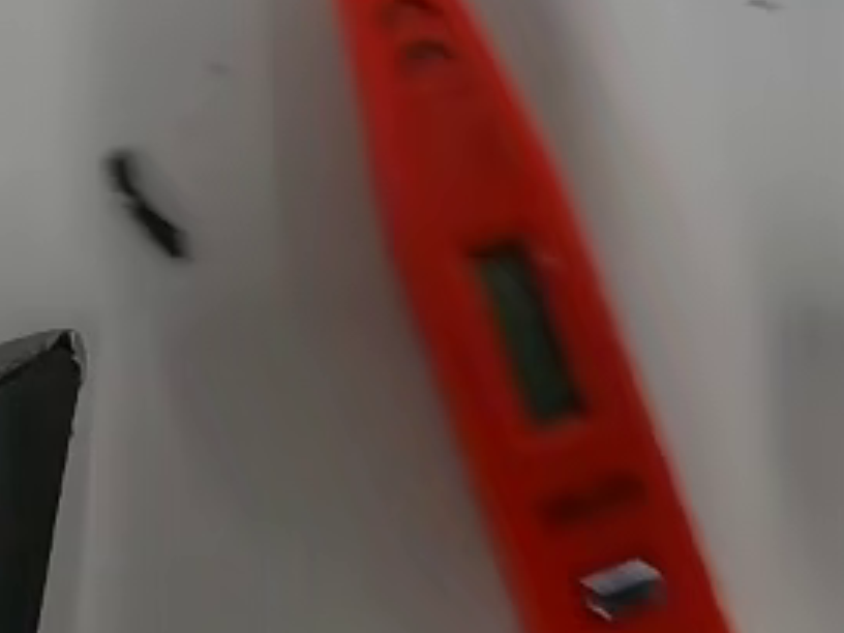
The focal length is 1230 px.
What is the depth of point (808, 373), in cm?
11.4
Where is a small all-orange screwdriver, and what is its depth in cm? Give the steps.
Position in the image: (507, 327)
Edge pixels: (401, 267), (567, 204)
Apparent size = sqrt((567 - 401)**2 + (267 - 204)**2) = 178 px
Physical size ~ 1.6 cm
Depth = focal length * physical size / apparent size = 1230 * 1.6 / 178 = 11.1 cm
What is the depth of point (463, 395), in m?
0.105
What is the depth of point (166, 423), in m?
0.110
